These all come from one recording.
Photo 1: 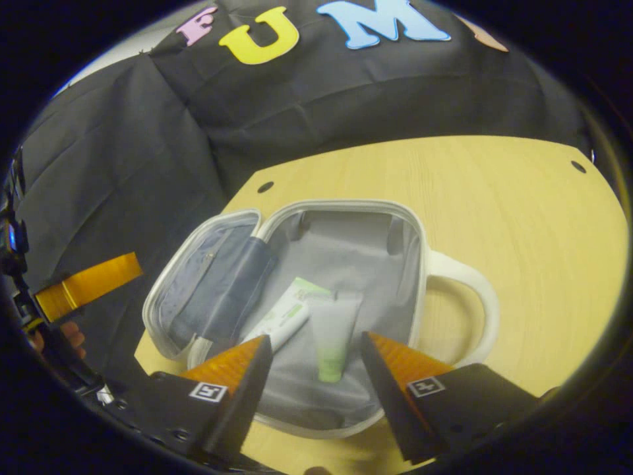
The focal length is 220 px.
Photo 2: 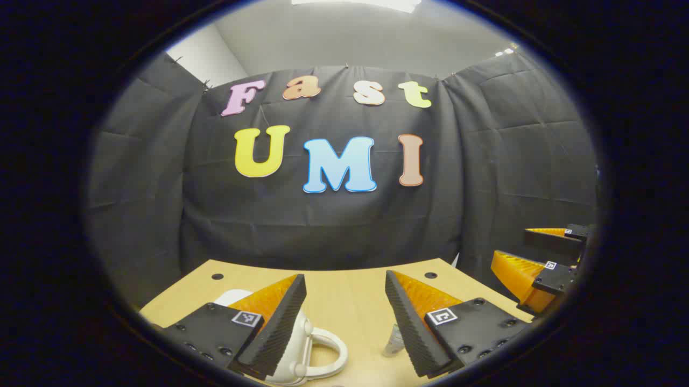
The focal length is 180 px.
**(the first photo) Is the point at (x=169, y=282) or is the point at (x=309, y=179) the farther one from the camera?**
the point at (x=309, y=179)

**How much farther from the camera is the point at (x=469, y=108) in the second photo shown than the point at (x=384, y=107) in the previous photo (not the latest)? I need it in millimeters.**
124 millimeters

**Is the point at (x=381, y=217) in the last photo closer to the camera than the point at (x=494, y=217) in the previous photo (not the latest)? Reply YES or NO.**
NO

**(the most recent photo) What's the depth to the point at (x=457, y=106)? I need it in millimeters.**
671 millimeters

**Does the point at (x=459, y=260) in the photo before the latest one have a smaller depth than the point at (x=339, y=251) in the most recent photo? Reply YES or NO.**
YES

